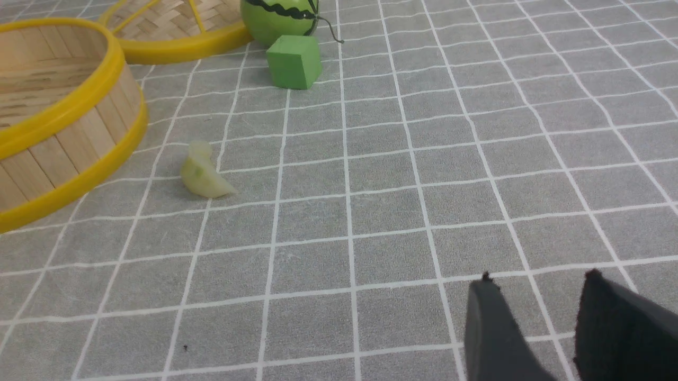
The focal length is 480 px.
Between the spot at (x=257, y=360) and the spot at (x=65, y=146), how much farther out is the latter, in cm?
About 9.2 centimetres.
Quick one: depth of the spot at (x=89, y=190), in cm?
About 35.7 centimetres.
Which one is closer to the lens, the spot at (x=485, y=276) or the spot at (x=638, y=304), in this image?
The spot at (x=638, y=304).
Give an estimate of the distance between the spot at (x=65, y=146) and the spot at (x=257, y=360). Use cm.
About 21.2 centimetres.
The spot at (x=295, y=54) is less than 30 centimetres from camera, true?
No.
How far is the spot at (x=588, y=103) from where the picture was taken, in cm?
About 36.5 centimetres.
